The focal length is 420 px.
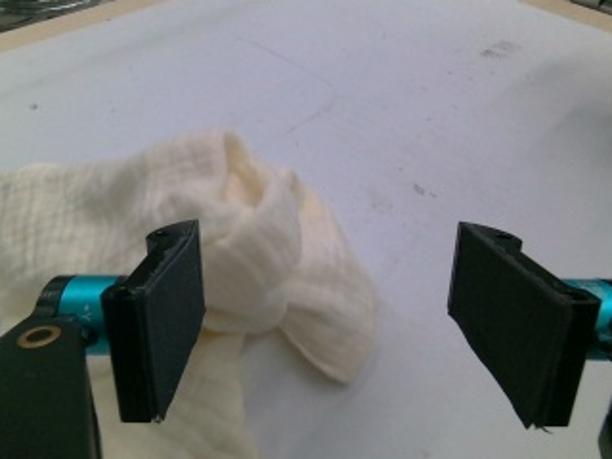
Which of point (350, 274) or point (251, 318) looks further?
point (350, 274)

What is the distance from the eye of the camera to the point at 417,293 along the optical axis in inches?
8.85

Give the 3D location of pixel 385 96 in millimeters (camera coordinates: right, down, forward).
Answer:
(65, -110, 348)

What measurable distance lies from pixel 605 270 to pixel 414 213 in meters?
0.113

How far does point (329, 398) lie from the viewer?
0.603ft

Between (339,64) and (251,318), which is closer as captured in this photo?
(251,318)

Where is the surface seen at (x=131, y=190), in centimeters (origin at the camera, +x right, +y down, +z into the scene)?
(-6.9, -1.5, 16.0)

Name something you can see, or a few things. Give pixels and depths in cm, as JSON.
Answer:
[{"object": "cloth", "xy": [255, 230], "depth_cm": 14.0}]

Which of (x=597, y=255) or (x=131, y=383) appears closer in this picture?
(x=131, y=383)

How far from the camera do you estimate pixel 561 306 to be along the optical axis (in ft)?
0.233

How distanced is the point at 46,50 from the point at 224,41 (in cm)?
15.6

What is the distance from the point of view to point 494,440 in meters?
0.180

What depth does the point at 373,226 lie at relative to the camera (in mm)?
253

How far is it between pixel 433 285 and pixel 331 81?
20.9cm

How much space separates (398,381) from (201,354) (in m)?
0.090

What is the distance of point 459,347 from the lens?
20.7 cm

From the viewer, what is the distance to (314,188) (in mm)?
269

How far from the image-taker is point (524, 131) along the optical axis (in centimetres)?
33.4
